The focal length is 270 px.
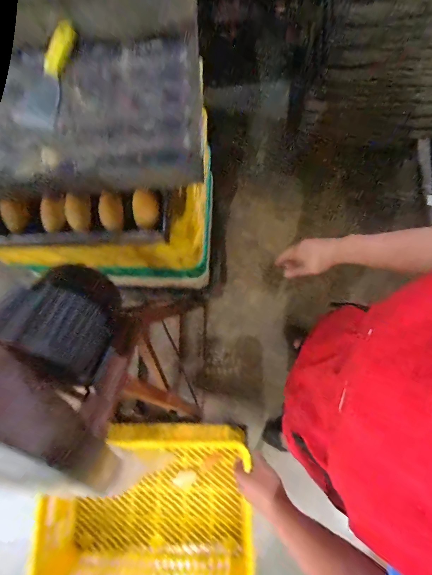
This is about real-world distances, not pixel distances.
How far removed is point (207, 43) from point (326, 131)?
1.024ft

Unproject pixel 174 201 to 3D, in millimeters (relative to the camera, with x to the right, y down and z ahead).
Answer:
(-71, -149, 456)

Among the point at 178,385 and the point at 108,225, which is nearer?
the point at 108,225

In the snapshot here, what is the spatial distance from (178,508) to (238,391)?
1.480 feet

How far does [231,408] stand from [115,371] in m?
0.498

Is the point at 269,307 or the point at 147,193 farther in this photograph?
the point at 269,307

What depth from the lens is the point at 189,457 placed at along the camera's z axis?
94.1 centimetres

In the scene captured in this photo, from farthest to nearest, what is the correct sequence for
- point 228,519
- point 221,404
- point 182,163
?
1. point 221,404
2. point 228,519
3. point 182,163

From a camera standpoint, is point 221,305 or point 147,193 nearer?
point 147,193

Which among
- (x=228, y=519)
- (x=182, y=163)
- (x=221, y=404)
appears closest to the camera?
(x=182, y=163)

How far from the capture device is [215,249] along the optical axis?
1.122 metres

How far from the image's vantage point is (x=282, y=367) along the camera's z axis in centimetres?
118.6

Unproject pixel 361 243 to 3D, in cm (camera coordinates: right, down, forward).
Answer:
(24.4, -7.4, 44.5)

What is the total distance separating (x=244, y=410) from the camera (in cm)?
113.2

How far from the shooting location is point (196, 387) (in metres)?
1.104

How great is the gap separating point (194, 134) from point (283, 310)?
35.76 inches

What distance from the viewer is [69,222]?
1.531 ft

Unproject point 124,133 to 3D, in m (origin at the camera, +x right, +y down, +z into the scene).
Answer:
(-0.160, -0.268, 0.460)

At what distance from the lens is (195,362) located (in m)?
1.142

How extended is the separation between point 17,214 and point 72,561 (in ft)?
3.390

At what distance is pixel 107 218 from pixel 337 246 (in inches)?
16.13

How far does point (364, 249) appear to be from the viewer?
44.5 cm

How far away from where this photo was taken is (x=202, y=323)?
1.180 meters
